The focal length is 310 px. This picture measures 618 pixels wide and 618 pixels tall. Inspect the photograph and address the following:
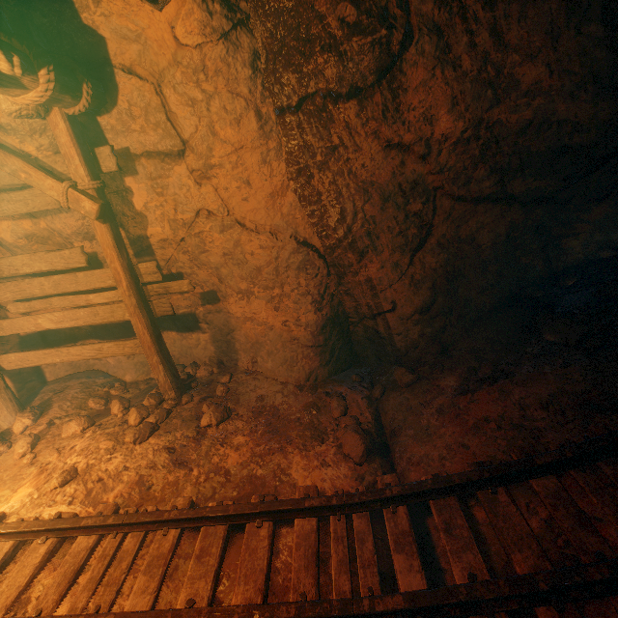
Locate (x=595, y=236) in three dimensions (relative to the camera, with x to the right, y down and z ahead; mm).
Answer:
(3818, -972, 4121)

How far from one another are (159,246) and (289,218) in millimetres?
1896

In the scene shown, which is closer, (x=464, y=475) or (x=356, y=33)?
(x=464, y=475)

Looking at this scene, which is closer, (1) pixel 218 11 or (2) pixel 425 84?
(1) pixel 218 11

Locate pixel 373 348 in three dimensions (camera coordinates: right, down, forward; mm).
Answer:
(942, 574, 4535)

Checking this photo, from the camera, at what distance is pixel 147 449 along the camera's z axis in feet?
12.0

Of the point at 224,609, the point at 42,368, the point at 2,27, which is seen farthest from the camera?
the point at 42,368

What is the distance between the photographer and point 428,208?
3.75 m

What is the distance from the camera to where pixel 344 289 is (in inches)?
166

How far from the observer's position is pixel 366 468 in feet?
10.4

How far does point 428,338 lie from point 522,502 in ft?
6.29

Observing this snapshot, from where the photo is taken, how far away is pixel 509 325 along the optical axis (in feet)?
12.8

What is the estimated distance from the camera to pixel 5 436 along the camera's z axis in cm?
442

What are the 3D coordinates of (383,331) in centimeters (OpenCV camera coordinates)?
(101, 31, 416)

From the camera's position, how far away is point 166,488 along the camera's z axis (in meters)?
3.29

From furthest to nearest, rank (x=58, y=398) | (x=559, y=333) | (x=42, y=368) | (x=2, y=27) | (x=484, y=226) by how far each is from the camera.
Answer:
(x=42, y=368), (x=58, y=398), (x=484, y=226), (x=559, y=333), (x=2, y=27)

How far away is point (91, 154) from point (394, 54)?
3219 mm

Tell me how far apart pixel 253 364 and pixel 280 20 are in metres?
4.01

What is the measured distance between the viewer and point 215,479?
333 centimetres

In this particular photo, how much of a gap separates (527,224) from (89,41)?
5.23 metres

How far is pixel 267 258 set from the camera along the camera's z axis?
4066mm

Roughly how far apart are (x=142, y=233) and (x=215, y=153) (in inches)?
61.7

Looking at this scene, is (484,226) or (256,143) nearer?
(256,143)
